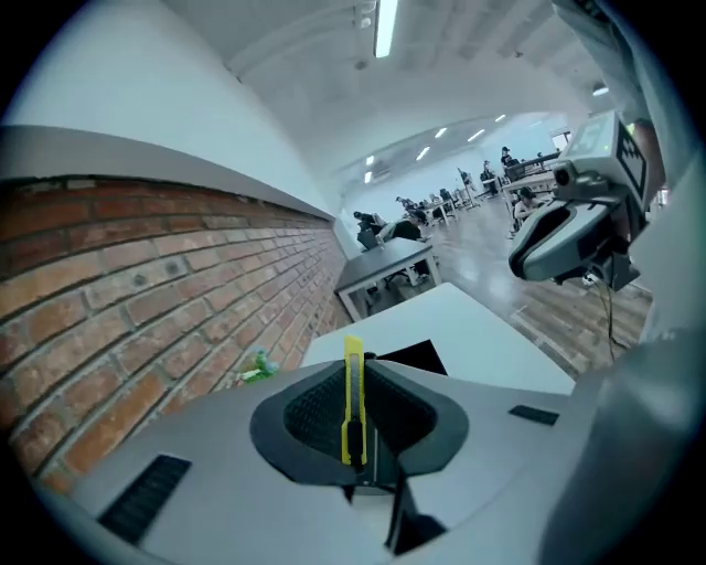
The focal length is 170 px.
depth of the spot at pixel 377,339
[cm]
approximately 50.9 centimetres
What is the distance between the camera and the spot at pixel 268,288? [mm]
approximately 592 millimetres
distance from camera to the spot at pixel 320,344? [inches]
approximately 25.1 inches
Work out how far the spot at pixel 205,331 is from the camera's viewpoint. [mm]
approximately 299 millimetres
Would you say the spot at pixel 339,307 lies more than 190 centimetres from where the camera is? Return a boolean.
false
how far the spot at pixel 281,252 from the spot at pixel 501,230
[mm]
approximately 3831 millimetres
